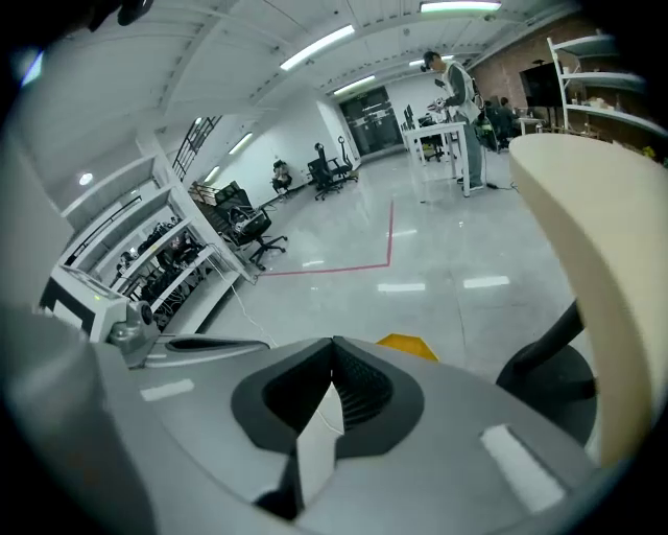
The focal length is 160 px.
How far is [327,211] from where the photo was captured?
2.622m

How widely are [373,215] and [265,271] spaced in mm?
1472

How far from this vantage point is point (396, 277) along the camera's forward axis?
997 mm

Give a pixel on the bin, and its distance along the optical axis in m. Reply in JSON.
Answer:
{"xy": [407, 346], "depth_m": 0.460}

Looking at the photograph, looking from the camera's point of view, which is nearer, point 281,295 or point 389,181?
point 281,295

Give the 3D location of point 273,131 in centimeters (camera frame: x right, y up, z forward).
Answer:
(-178.1, 373.6, 358.5)

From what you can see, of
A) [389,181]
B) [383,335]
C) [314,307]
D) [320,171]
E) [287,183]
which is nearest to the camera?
[383,335]

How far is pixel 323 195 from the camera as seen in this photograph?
11.466 ft

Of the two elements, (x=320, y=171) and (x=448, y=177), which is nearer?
(x=448, y=177)

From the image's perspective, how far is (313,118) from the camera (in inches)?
128.44

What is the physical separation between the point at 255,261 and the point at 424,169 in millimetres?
3295

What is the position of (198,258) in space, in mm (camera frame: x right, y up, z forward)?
(-1479, 32, 1385)

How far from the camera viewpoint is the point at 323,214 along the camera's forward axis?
2588mm

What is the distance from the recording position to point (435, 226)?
1.208 metres

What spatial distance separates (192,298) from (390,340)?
91.49 inches

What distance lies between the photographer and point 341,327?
0.881 metres

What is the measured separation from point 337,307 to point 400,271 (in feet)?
1.592

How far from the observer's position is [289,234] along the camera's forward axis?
2507 mm
